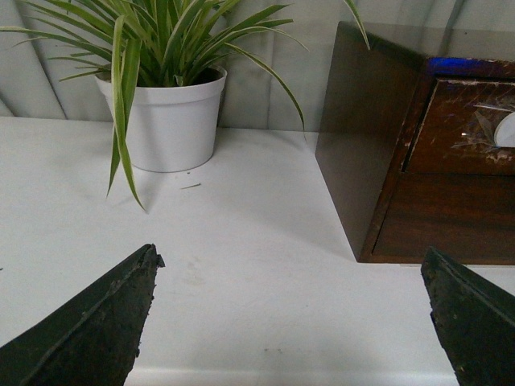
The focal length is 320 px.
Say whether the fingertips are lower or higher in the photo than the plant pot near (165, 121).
lower

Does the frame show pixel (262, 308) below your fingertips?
yes

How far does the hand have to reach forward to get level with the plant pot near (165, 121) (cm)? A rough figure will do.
33 cm

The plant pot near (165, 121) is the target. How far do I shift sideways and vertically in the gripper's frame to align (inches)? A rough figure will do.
left by 5 in, down by 2 in

